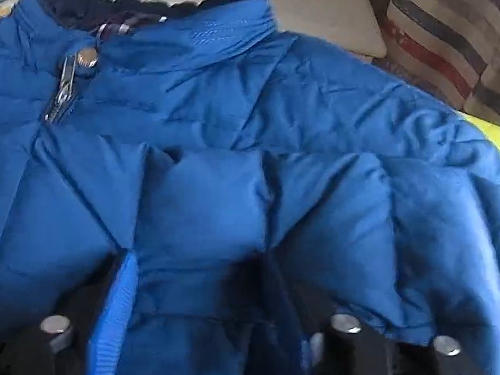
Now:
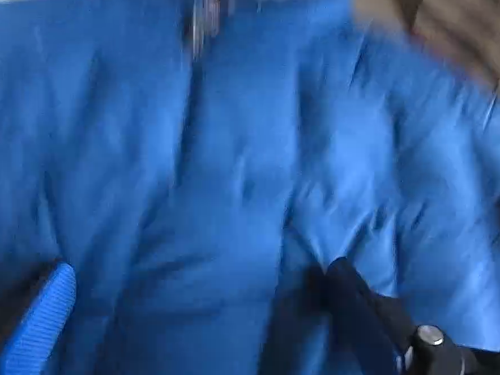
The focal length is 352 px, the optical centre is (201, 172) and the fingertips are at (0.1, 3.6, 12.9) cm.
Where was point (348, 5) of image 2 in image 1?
[263, 18]
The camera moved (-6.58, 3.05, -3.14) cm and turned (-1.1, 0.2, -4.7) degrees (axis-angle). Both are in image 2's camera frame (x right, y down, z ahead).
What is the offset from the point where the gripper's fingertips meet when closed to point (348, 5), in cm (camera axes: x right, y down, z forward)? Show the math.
Same point in image 1: (263, 18)
Lens distortion: too large to triangulate
Depth by eye: about 22.3 cm
Right of the camera: about 10.9 cm
Down from the camera: about -12.4 cm
From the fingertips = (right, down, depth) - fingertips = (10.9, -12.4, 22.3) - (0.1, 3.6, 12.9) = (10.8, -16.0, 9.4) cm
If I closed now, would that point be between the fingertips? no
